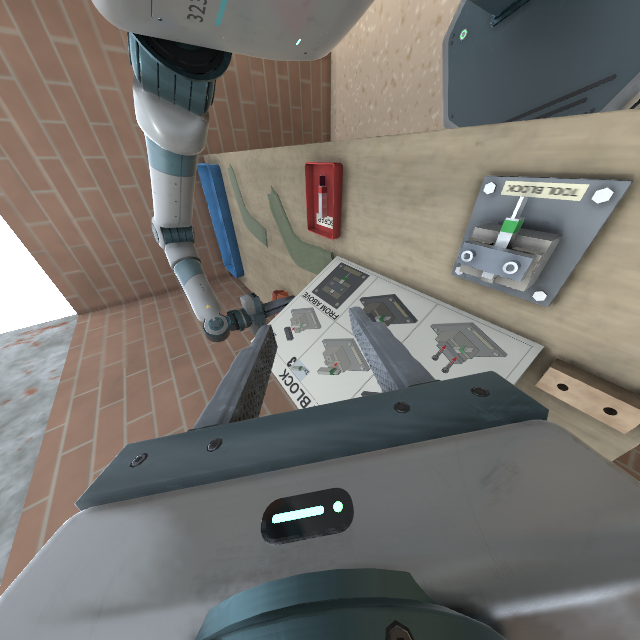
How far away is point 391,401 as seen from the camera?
0.072m

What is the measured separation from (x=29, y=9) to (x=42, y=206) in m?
0.634

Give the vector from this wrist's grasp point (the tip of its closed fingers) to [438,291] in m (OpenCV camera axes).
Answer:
(0.211, -0.056, 0.179)

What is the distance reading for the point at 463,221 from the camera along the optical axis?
319 millimetres

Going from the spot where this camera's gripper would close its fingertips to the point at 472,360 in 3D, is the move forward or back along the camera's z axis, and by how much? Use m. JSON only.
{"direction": "forward", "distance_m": 0.108}

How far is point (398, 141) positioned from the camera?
1.158 ft

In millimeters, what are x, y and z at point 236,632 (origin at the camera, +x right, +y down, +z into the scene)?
(-11, 41, 29)

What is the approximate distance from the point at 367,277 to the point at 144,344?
1041 millimetres

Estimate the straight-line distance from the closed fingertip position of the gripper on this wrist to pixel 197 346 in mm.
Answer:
944

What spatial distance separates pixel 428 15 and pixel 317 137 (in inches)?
29.09

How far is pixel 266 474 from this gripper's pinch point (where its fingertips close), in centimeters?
15.4

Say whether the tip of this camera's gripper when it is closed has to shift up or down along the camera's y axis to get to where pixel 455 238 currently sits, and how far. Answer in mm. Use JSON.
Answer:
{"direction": "up", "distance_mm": 129}

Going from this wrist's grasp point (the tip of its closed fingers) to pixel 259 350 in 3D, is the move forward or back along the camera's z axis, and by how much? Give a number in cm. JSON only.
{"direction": "back", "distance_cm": 5.2}

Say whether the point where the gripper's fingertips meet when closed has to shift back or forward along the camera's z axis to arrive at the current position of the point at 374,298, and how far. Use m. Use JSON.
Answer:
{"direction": "forward", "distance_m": 0.239}

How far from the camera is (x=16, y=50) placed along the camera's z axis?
78.0cm

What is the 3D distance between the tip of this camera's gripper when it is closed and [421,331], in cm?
23.8

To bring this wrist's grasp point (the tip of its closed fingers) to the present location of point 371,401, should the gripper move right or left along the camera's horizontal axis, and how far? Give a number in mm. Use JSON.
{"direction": "right", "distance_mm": 24}

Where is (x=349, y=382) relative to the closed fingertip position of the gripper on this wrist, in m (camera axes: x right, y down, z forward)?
(0.056, 0.097, 0.168)

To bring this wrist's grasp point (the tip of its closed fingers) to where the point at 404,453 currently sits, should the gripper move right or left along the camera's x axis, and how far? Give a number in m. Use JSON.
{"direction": "right", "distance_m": 0.027}

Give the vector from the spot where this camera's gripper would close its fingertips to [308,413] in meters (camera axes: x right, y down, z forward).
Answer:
(0.003, 0.023, -0.134)
